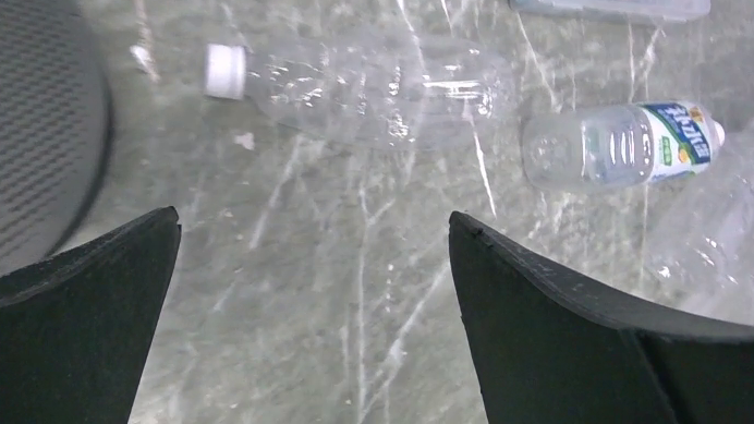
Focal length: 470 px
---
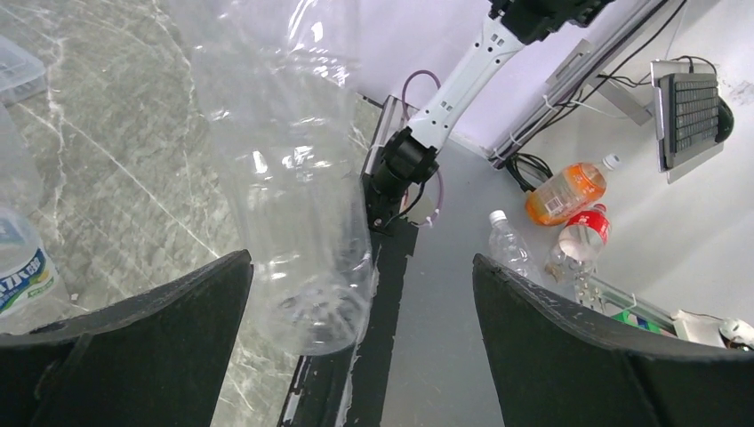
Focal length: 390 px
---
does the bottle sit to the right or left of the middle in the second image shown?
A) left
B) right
B)
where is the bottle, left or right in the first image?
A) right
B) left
A)
